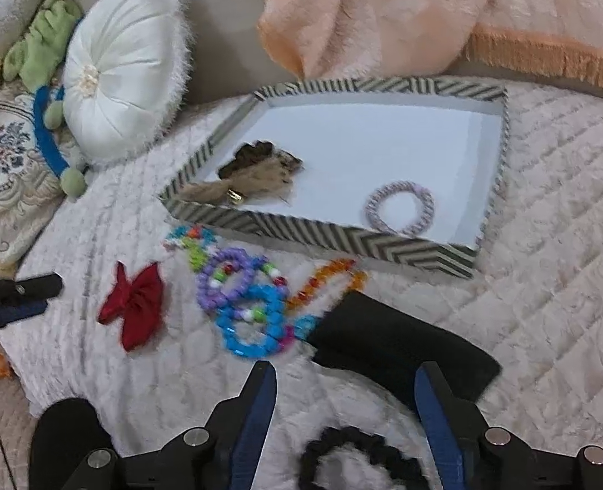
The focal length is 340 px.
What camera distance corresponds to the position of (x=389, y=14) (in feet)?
1.220

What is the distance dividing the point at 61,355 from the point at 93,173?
1.550 feet

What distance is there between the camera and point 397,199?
0.280 metres

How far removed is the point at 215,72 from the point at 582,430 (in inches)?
29.32

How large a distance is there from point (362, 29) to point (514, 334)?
435 millimetres

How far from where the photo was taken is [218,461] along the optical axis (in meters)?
0.068

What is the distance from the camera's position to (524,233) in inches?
8.66

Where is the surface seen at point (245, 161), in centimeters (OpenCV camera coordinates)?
(-6.2, -9.1, 36.5)

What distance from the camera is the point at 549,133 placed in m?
0.276

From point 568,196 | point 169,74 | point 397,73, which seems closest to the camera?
point 568,196

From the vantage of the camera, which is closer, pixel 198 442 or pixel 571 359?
pixel 198 442

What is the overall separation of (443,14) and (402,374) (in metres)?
0.405

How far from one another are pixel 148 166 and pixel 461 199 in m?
0.487

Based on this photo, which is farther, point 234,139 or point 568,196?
point 234,139

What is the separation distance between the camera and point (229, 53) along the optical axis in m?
0.572

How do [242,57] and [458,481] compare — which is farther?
[242,57]

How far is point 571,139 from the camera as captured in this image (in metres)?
0.261

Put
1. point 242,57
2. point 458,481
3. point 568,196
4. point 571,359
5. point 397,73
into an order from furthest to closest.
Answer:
point 242,57
point 397,73
point 568,196
point 571,359
point 458,481

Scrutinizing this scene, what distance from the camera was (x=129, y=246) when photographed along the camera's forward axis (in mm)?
397

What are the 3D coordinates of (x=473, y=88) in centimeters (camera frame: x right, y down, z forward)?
(17.8, -17.5, 31.0)

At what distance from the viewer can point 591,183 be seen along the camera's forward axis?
0.223 meters

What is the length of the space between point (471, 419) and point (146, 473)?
0.086m

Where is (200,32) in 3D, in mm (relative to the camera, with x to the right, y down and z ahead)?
(-202, -409, 548)
